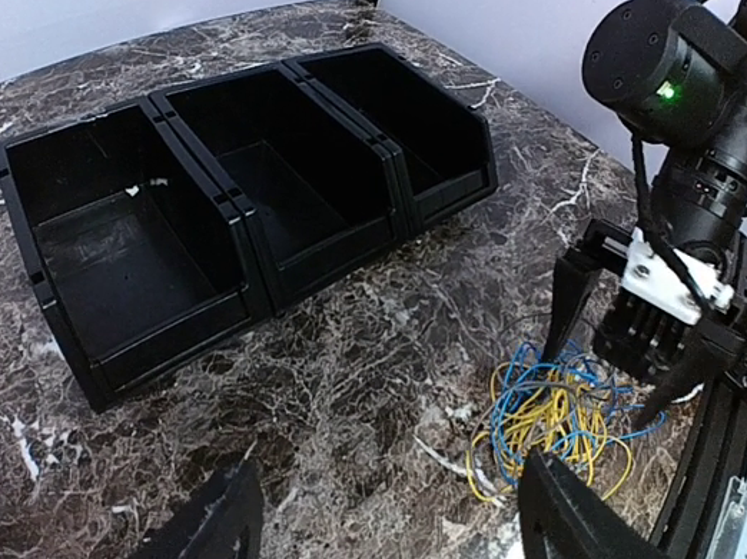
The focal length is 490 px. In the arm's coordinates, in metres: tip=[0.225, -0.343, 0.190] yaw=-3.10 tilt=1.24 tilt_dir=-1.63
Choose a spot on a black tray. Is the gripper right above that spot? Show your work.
Black tray: pixel (136, 249)
Spot straight below the gripper: below the picture
Error right in the picture ≈ -0.135 m
Error up in the picture ≈ 0.190 m
Picture right, in the arm's axes = (cos(yaw), sin(yaw)) = (cos(-3.10), sin(-3.10)) = (-0.999, -0.042)
Picture up, in the arm's axes = (-sin(yaw), cos(yaw)) = (0.042, -0.999)
Move = error right * picture right + error up * picture up = -0.135 * (-0.999, -0.042) + 0.190 * (0.042, -0.999) = (0.143, -0.184) m
Target = tip + move = (0.225, -0.343) + (0.143, -0.184) = (0.368, -0.527) m
Distance to move = sqrt(0.143^2 + (-0.184)^2) = 0.233 m
Lined up (within 0.02 m)? 0.233 >= 0.02, so no
